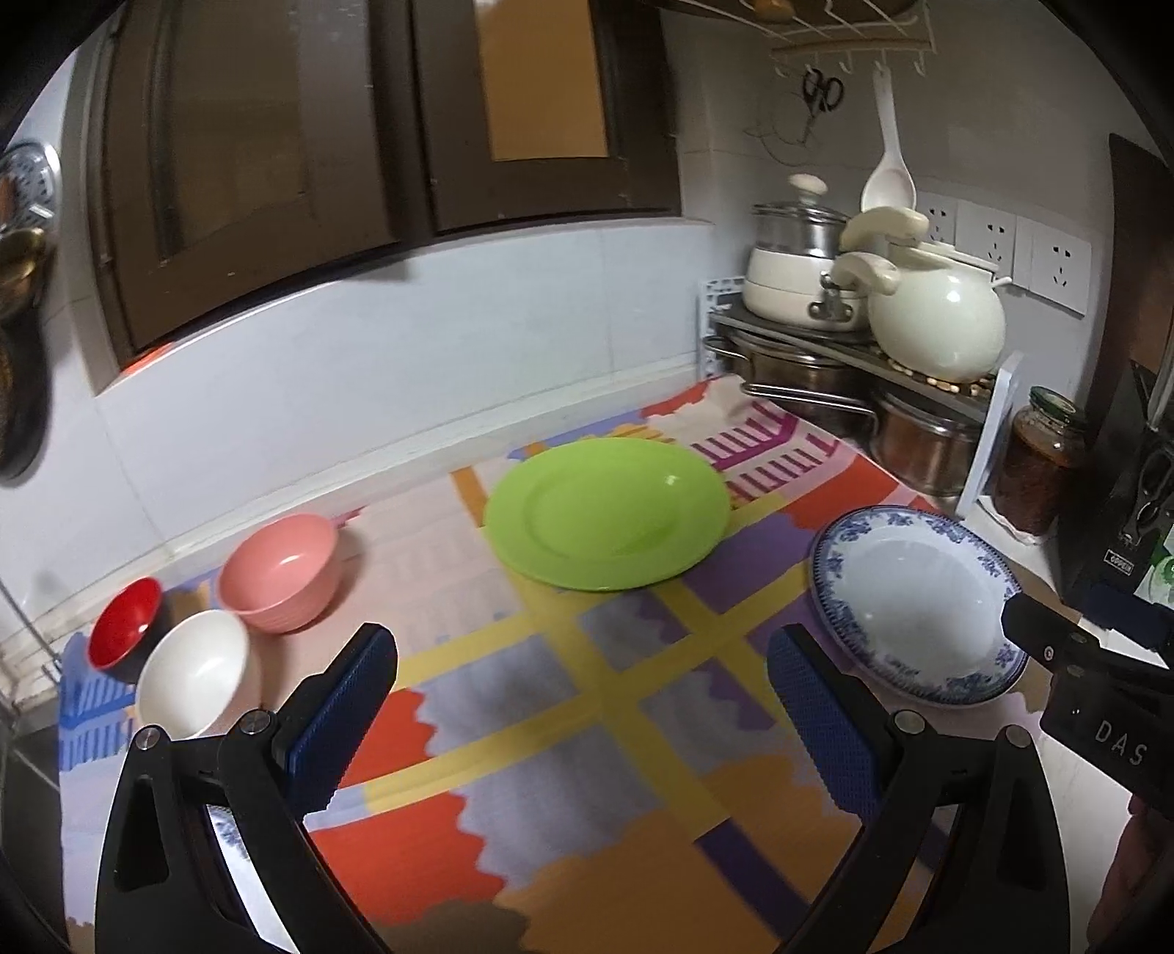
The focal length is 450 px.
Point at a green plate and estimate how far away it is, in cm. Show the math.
Pixel: (607, 514)
Edge pixels: (483, 525), (730, 503)
Apparent span = √((730 − 483)² + (525 − 503)²) = 248 px
Physical span ≈ 21.7 cm
Distance from the camera = focal length × physical span ÷ apparent span = 450 × 21.7 ÷ 248 = 39.4 cm
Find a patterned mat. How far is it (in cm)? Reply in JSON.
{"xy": [514, 734], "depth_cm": 24.7}
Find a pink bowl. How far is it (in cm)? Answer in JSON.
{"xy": [283, 573], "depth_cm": 35.3}
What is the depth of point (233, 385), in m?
0.329
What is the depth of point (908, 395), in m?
0.360
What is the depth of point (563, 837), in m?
0.191
